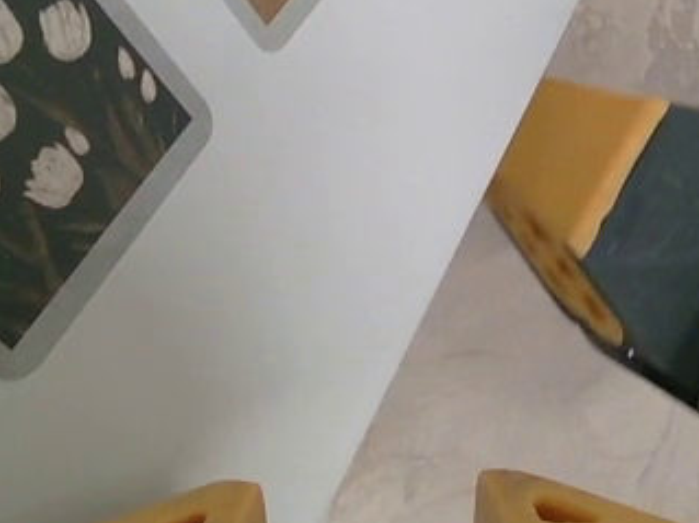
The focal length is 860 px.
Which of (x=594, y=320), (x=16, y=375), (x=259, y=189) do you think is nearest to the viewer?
(x=16, y=375)

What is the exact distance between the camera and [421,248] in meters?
0.131

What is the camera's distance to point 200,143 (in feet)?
0.328

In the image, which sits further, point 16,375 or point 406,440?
point 406,440

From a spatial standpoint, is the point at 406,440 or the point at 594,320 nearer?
the point at 594,320

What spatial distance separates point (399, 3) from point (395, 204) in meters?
0.031

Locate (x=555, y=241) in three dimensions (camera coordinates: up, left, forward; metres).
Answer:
(0.004, -0.042, 0.174)

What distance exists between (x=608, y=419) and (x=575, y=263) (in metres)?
0.203

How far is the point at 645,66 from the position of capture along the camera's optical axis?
391 millimetres

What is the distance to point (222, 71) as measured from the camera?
10.2 centimetres

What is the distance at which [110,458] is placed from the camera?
3.62 inches

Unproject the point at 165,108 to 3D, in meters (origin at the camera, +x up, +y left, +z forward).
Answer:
(0.018, 0.021, 0.096)

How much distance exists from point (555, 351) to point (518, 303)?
32mm

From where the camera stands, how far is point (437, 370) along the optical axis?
0.893ft

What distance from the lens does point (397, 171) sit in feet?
0.416

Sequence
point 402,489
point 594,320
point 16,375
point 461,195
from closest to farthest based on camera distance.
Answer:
point 16,375
point 461,195
point 594,320
point 402,489

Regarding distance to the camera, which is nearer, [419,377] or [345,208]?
[345,208]

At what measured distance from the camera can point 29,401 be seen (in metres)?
0.085

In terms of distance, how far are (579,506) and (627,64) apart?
1.088 feet

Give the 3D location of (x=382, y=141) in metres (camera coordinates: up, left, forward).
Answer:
(0.018, -0.005, 0.124)

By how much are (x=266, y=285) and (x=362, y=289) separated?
0.018m

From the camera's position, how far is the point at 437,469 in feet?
0.891

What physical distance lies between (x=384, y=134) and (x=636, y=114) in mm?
68
